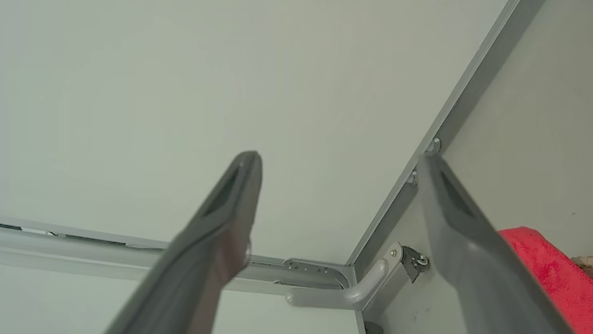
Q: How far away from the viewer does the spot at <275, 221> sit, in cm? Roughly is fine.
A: 91 centimetres
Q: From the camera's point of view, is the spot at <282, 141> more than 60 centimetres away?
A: yes
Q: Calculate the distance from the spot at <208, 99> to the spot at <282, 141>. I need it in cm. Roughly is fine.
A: 16 centimetres
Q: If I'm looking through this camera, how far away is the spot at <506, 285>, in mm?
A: 68 millimetres
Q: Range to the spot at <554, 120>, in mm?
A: 573 millimetres
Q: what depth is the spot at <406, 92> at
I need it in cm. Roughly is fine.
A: 71 centimetres
